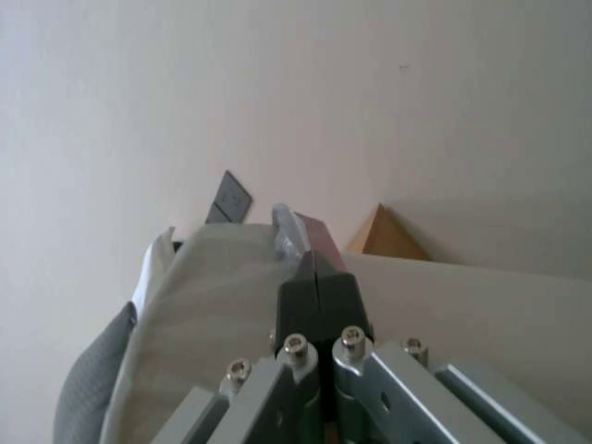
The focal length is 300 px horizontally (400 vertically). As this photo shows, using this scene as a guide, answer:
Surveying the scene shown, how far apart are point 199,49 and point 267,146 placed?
0.238 metres

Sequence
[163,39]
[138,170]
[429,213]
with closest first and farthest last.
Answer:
[429,213]
[163,39]
[138,170]

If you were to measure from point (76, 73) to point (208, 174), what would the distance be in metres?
0.490

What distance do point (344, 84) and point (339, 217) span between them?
8.73 inches

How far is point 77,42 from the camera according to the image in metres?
0.847

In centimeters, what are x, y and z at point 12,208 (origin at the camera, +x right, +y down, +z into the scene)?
(-122.4, -6.1, 127.5)

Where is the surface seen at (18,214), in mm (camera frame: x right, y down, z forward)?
(-1199, -39, 1276)

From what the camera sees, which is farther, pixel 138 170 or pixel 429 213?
pixel 138 170

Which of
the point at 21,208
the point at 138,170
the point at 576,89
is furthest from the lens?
the point at 21,208

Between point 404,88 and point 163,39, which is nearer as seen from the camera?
point 404,88

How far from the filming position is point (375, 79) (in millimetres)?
576

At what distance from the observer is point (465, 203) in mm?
578

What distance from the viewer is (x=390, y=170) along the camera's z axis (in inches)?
24.30

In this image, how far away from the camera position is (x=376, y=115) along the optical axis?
59.5cm

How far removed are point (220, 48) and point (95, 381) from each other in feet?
2.113

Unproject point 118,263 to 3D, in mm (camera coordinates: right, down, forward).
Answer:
(-667, 104, 1112)

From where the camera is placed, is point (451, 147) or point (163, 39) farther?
point (163, 39)

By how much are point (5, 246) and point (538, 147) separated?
6.483 feet

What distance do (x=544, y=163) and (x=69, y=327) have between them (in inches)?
72.46

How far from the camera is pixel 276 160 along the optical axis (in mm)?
720

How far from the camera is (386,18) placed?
21.14 inches

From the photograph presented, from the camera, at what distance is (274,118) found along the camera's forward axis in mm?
688

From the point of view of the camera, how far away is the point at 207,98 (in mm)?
741
